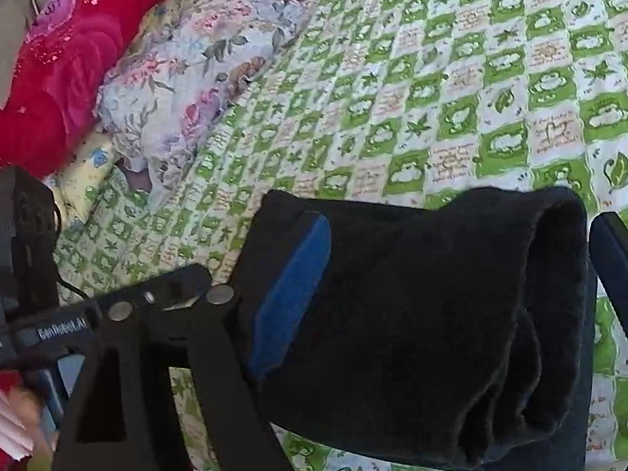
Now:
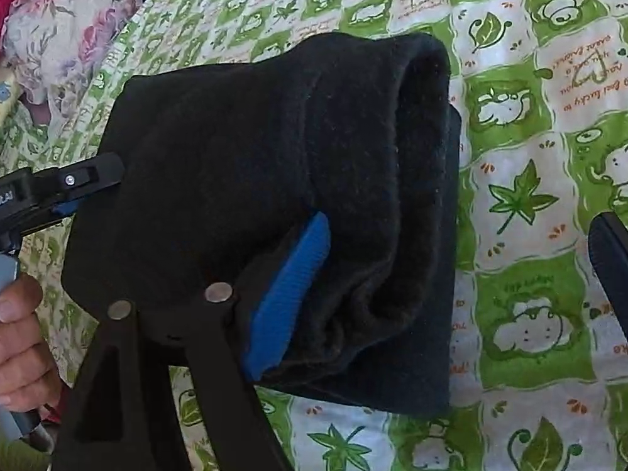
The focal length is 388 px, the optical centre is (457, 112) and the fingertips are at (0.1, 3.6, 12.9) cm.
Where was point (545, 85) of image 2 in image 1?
out of view
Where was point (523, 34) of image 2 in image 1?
out of view
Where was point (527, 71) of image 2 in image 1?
out of view
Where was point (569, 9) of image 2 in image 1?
out of view
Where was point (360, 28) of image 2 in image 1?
[500, 159]
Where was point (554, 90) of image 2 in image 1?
out of view
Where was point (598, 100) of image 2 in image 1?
out of view
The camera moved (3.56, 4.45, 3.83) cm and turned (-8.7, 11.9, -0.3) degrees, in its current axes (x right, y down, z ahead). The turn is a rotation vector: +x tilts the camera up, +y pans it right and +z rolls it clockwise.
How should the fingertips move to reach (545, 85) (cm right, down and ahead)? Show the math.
In image 1: out of view, so can't triangulate
Depth by eye ≈ 16.9 cm
Right of the camera = (x − centre x) × depth / focal length = (545 − 457) × 16.9 / 388 = 3.8 cm
Down from the camera = (y − centre y) × depth / focal length = (85 − 112) × 16.9 / 388 = -1.2 cm
Offset = (right, down, depth) − fingertips = (3.8, -1.2, 16.9) − (0.1, 3.6, 12.9) = (3.7, -4.8, 4.0) cm
Between the fingers? no
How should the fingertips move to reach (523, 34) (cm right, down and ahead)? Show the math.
In image 1: out of view, so can't triangulate
Depth by eye ≈ 19.2 cm
Right of the camera = (x − centre x) × depth / focal length = (523 − 457) × 19.2 / 388 = 3.3 cm
Down from the camera = (y − centre y) × depth / focal length = (34 − 112) × 19.2 / 388 = -3.9 cm
Offset = (right, down, depth) − fingertips = (3.3, -3.9, 19.2) − (0.1, 3.6, 12.9) = (3.2, -7.5, 6.3) cm
Between the fingers? no
